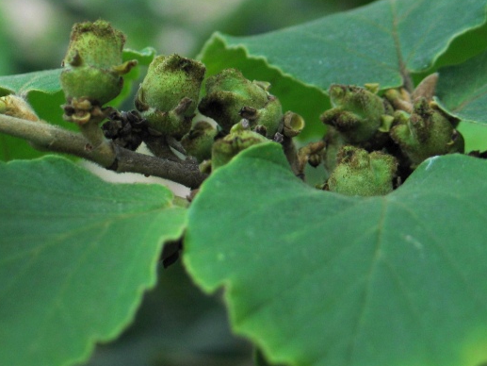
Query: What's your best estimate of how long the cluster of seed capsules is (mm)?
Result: 62
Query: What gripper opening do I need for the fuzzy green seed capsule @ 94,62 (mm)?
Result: 10
